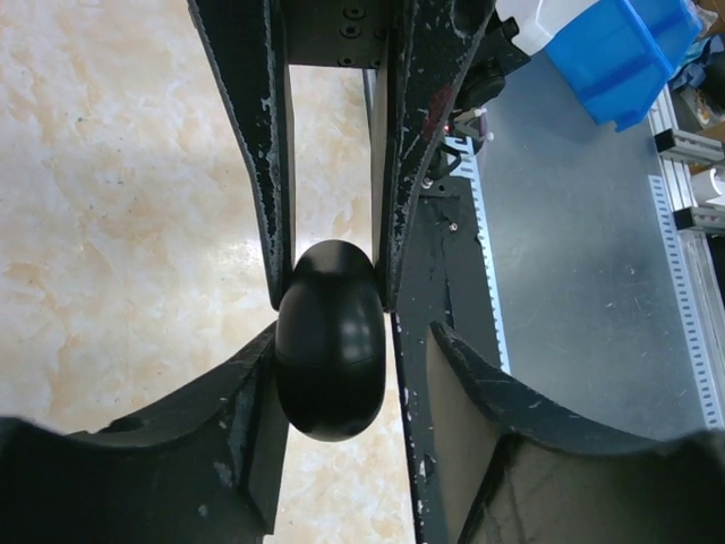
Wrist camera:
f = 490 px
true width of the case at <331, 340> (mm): 24
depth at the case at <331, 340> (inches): 4.0
